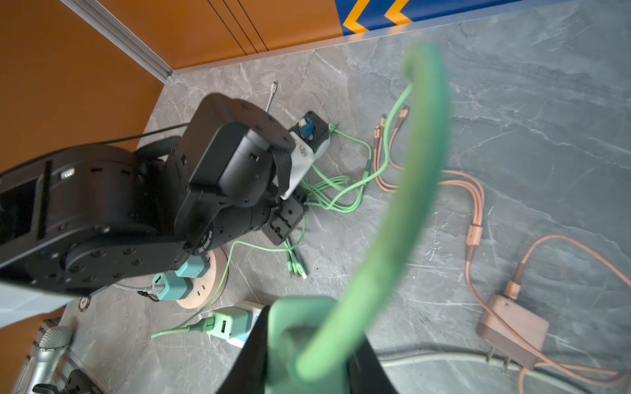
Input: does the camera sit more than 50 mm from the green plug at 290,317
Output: yes
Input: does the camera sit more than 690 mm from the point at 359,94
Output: no
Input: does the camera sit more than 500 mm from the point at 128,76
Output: yes
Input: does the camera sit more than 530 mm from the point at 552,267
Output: no
